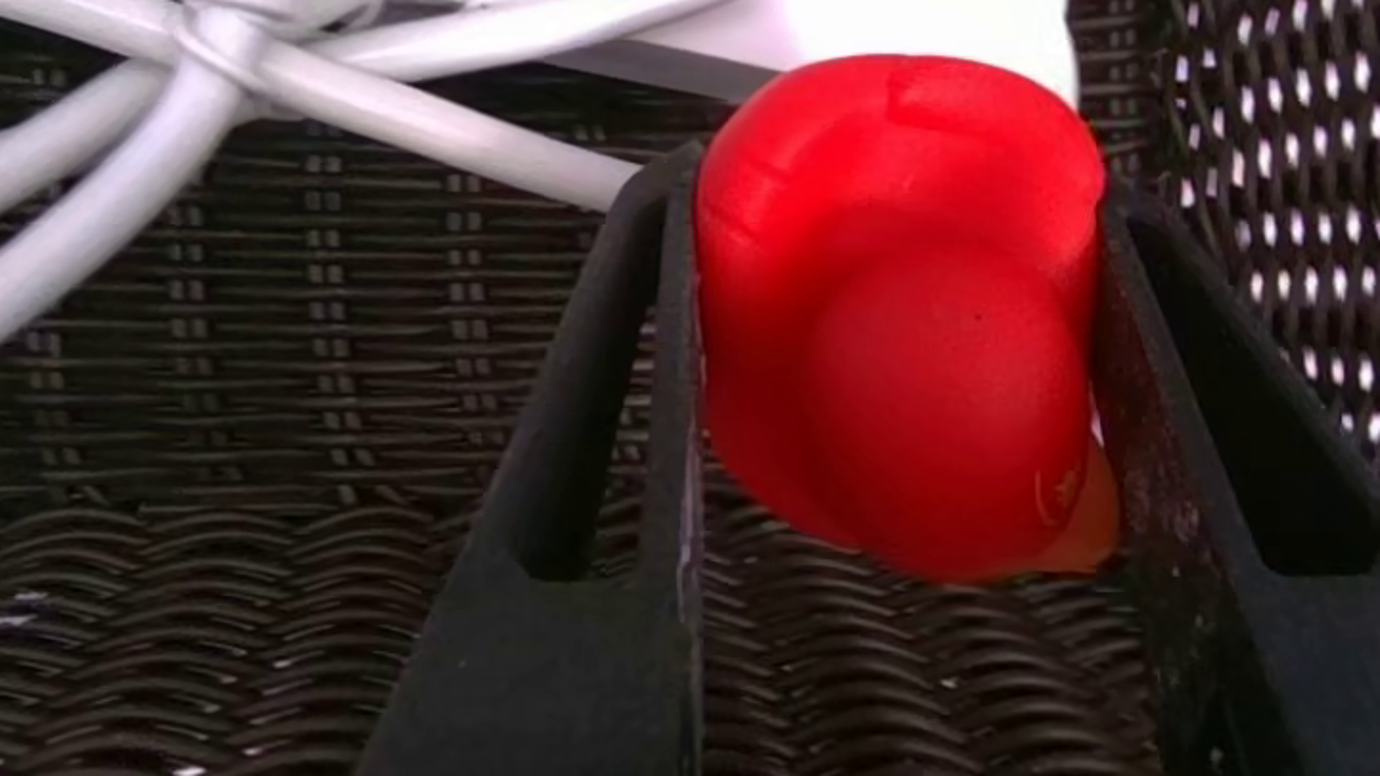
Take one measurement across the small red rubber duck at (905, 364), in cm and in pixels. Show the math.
Real span ≈ 4.5 cm
Endpoints: (894, 57), (914, 576)
Span in the image = √((914 - 894)² + (576 - 57)²) = 519 px
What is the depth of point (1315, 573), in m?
0.080
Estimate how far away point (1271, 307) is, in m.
0.198
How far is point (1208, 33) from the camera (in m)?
0.208
